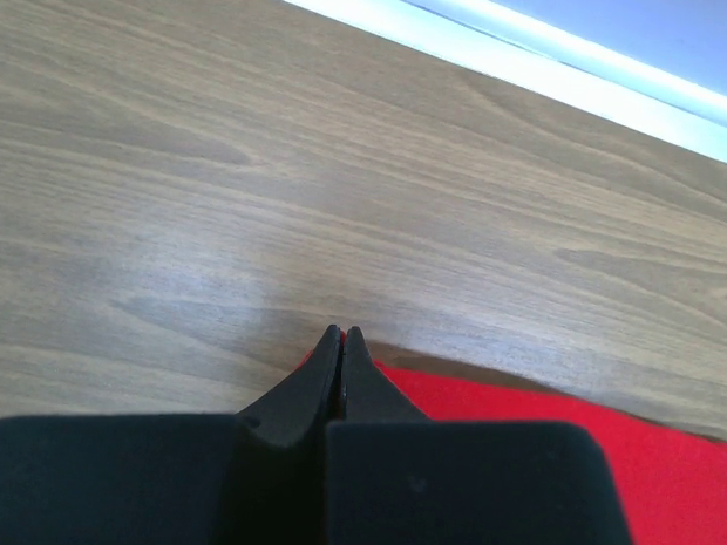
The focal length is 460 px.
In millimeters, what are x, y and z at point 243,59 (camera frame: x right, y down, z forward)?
(-52, -92, 198)

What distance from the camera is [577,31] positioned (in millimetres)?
211

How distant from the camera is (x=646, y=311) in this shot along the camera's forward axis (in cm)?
22.5

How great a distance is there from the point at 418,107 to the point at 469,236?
63 millimetres

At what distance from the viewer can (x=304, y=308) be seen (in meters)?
0.200

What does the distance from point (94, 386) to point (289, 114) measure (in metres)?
0.141

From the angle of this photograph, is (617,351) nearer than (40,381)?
No

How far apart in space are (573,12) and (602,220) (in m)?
0.095

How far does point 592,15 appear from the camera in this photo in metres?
0.200

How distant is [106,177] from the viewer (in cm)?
18.9

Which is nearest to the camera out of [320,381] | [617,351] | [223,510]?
[223,510]

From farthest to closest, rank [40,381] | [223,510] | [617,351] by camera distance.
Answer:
[617,351]
[40,381]
[223,510]

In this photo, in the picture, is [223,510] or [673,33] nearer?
[223,510]

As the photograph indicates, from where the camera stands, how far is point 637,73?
0.725 feet

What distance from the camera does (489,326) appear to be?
0.212m

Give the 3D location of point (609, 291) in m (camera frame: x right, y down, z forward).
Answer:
(0.120, 0.009, 0.222)

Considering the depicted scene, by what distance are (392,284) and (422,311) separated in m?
0.019

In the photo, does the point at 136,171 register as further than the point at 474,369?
No

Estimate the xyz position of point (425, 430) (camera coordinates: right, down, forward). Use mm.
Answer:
(4, 12, 33)

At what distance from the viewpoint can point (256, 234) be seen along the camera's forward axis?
19.8 centimetres

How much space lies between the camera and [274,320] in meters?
0.198

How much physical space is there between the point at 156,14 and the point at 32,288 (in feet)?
0.410

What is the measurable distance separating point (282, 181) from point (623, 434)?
20.3cm
